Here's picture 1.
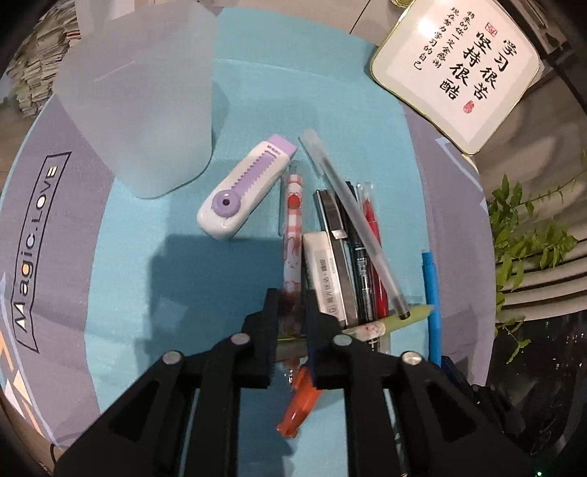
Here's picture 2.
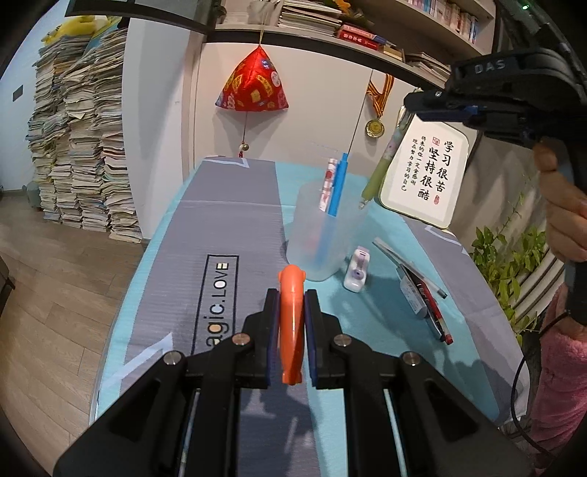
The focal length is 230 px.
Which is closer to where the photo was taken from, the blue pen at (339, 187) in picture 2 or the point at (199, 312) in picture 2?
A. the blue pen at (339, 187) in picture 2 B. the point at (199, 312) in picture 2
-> B
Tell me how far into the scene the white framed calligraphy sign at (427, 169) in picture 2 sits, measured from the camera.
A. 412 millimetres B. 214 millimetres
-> A
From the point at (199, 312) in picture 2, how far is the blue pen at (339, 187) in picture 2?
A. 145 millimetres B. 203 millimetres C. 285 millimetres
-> B
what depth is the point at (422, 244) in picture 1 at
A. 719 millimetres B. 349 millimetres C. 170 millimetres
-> C
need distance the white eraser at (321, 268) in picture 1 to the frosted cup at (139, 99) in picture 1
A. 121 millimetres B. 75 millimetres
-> A
